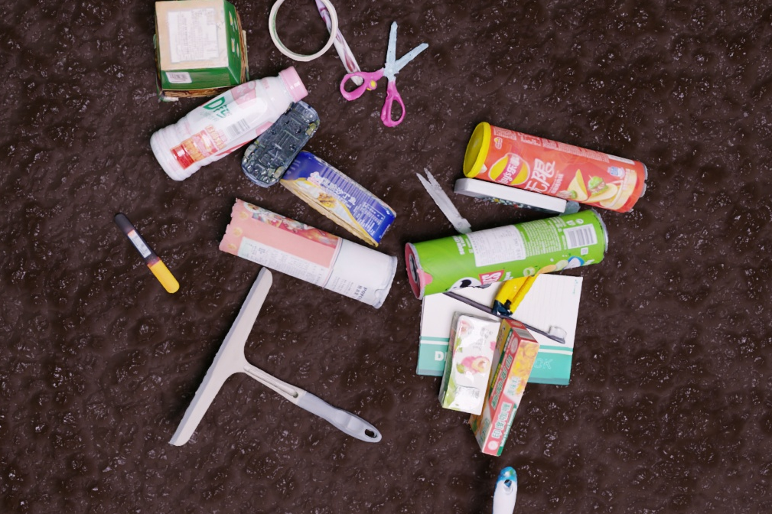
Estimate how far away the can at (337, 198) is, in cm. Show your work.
Opposite edges: (290, 165), (387, 230)
True size parallel to the image plane ≈ 14.7 cm
Apparent size = √((387 - 290)² + (230 - 165)²) = 117 px
Focal length ≈ 700 px
Distance = focal length · true size / apparent size = 700 · 14.7 / 117 = 87.9 cm
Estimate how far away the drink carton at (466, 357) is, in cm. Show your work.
Opposite edges: (478, 316), (459, 411)
True size parallel to the image plane ≈ 12.5 cm
Apparent size = √((478 - 459)² + (411 - 316)²) = 97 px
Distance = focal length · true size / apparent size = 700 · 12.5 / 97 = 90.2 cm
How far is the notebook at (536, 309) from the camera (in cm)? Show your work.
Opposite edges: (420, 328), (576, 328)
True size parallel to the image plane ≈ 20.8 cm
Apparent size = 576 - 420 = 156 px
Distance = focal length · true size / apparent size = 700 · 20.8 / 156 = 93.3 cm
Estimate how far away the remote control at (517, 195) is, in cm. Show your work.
Opposite edges: (454, 183), (566, 208)
True size parallel to the image plane ≈ 14.5 cm
Apparent size = √((566 - 454)² + (208 - 183)²) = 115 px
Distance = focal length · true size / apparent size = 700 · 14.5 / 115 = 88.3 cm
